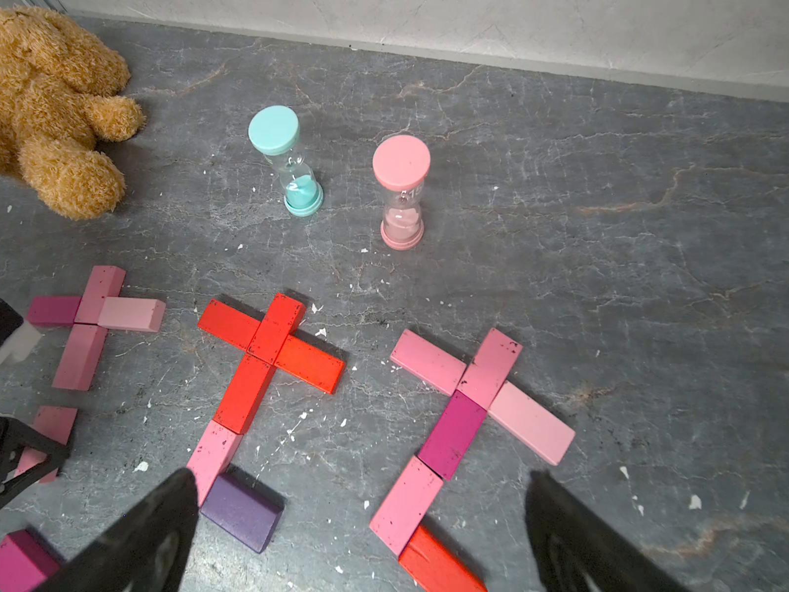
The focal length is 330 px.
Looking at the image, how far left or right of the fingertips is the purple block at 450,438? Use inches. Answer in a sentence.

Measured sideways from the fingers, the position of the purple block at 450,438 is 2.6in right.

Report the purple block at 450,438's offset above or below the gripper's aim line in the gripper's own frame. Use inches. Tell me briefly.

Go 4.9in down.

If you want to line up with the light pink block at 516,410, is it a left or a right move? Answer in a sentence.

To reach the light pink block at 516,410, the hand has to go right.

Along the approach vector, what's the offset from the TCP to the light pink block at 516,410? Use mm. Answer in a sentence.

Looking down the gripper's axis, the fingertips are behind the light pink block at 516,410 by 137mm.

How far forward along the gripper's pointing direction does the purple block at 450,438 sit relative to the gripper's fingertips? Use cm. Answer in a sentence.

The axial distance from the jaws to the purple block at 450,438 is 12.7cm.

